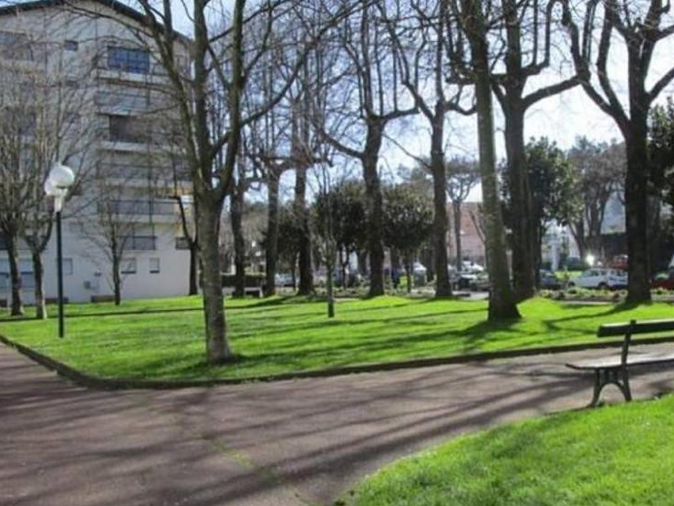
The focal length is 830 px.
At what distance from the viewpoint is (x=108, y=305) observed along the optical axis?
43.6m

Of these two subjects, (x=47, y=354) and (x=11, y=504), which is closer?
(x=11, y=504)

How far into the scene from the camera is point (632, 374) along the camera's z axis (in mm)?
10047

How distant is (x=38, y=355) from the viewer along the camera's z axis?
16681mm

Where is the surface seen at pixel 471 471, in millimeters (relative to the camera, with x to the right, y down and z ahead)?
(892, 1448, 5431)

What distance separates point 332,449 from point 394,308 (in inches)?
813

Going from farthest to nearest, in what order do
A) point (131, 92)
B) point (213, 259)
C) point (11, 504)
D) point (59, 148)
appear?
point (131, 92)
point (59, 148)
point (213, 259)
point (11, 504)

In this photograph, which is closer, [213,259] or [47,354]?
[213,259]

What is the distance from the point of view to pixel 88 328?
2477 cm

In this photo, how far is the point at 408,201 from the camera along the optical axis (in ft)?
178

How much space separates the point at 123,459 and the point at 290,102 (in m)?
17.1

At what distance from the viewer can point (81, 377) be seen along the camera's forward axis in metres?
12.7

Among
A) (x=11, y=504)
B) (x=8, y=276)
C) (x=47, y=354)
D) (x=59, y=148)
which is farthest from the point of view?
(x=8, y=276)

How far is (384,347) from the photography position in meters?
14.2

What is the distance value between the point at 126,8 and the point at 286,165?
17.1 m

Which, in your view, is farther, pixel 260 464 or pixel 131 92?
pixel 131 92

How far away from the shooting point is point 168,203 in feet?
196

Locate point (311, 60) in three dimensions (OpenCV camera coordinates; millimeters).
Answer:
(-574, -4421, 19430)

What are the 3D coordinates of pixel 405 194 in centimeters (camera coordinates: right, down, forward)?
(451, -382, 5476)

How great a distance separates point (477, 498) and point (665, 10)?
17.4m

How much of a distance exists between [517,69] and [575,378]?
576 inches

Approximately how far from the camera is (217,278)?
1370cm

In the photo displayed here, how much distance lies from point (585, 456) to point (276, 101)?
30.3 ft
